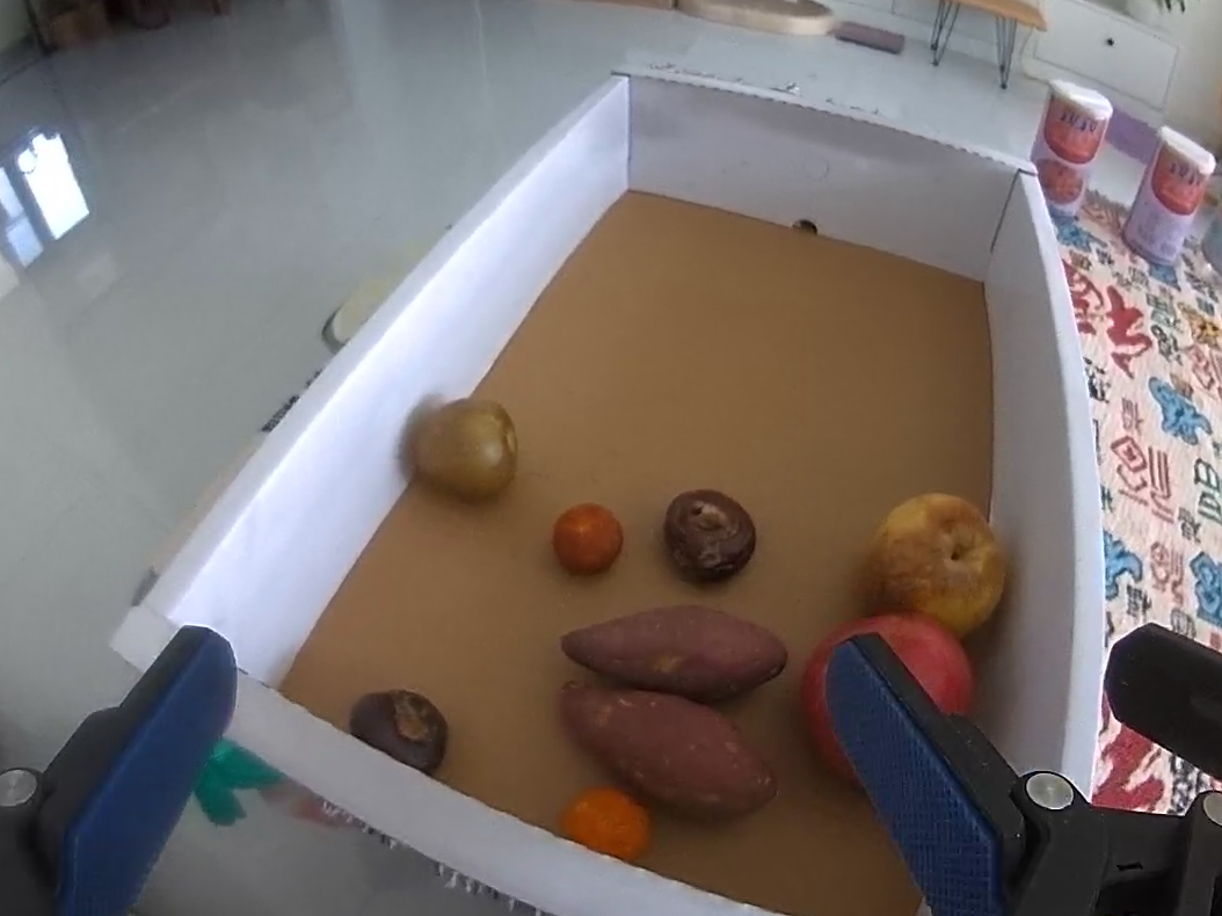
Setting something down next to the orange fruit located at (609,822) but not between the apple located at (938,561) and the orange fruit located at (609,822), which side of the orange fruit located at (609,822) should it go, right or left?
left
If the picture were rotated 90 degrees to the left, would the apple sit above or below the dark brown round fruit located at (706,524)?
above
